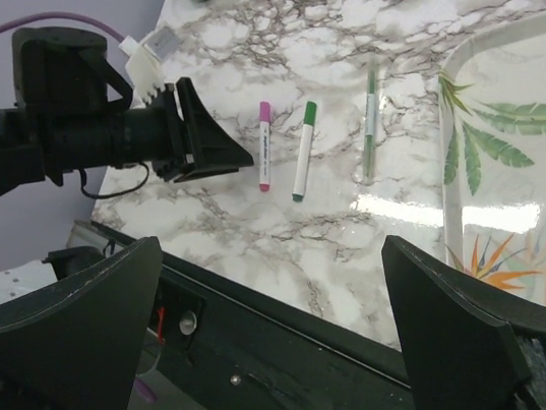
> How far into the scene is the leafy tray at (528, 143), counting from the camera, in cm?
~32.9cm
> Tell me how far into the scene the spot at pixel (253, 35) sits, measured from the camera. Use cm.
~58.5cm
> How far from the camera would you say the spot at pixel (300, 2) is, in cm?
~54.3cm
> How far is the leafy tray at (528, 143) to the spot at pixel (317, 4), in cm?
~32.9cm
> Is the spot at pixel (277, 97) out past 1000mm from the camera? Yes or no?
no
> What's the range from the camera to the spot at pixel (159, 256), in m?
~0.154m
